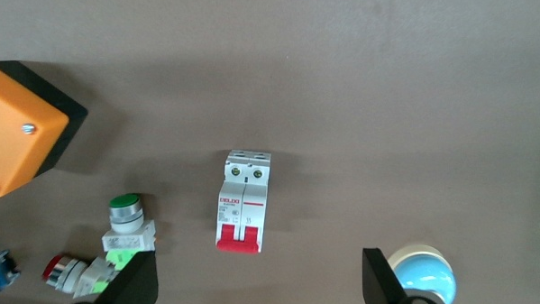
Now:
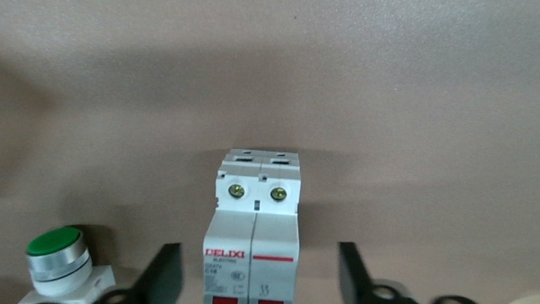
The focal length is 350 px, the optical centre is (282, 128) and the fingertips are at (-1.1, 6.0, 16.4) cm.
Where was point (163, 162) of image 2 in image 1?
[191, 156]
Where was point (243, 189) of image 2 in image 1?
[239, 171]
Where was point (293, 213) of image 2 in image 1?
[265, 184]
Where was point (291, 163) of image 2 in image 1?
[266, 158]
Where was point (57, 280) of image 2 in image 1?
[126, 223]
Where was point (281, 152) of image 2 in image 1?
[261, 152]
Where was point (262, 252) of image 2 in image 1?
[248, 200]
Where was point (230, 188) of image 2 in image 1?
[232, 169]
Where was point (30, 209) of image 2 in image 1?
[106, 182]
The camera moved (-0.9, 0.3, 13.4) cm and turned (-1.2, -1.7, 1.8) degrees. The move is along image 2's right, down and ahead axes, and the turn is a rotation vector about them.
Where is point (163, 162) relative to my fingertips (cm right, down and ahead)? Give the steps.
In image 1: (191, 156)
Lens distortion: small
Corrected for the turn = (191, 156) rotated by (1.2, 1.7, -1.8) degrees = (203, 151)
Shift in x = 203 − 163 = 40 px
Pixels from centre = 203 − 282 = -79 px
Depth = (focal length × move right − pixels from centre × move ahead) ÷ shift = (350 × (-0.9) − (-79) × 13.4) ÷ 40 = (-315 − (-1058.6)) ÷ 40 = 743.6 ÷ 40 = 18.6 cm
Right of the camera = (x − centre x) × depth ÷ focal length = (163 − 282) × 18.6 ÷ 350 = -6.3 cm
Down from the camera = (y − centre y) × depth ÷ focal length = (162 − 128) × 18.6 ÷ 350 = 1.8 cm
Offset = (right, down, depth) − fingertips = (-6.3, 1.8, 18.6) − (-1.1, 6.0, 16.4) = (-5.2, -4.2, 2.2) cm
Would closing now pinch that exact spot? no
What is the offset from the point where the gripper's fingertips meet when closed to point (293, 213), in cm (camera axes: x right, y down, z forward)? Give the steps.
In image 1: (265, 184)
Lens distortion: small
Corrected for the turn = (265, 184) rotated by (1.2, 1.7, -1.8) degrees = (277, 177)
Shift in y = 177 − 213 = -36 px
Pixels from centre = 177 − 128 = 49 px
Depth = (focal length × move down − pixels from centre × move ahead) ÷ shift = (350 × 0.3 − 49 × 13.4) ÷ (-36) = (105 − 656.6) ÷ (-36) = -551.6 ÷ (-36) = 15.3 cm
Right of the camera = (x − centre x) × depth ÷ focal length = (293 − 282) × 15.3 ÷ 350 = 0.5 cm
Down from the camera = (y − centre y) × depth ÷ focal length = (213 − 128) × 15.3 ÷ 350 = 3.7 cm
Offset = (right, down, depth) − fingertips = (0.5, 3.7, 15.3) − (-1.1, 6.0, 16.4) = (1.6, -2.3, -1.1) cm
Would closing now pinch that exact spot? no
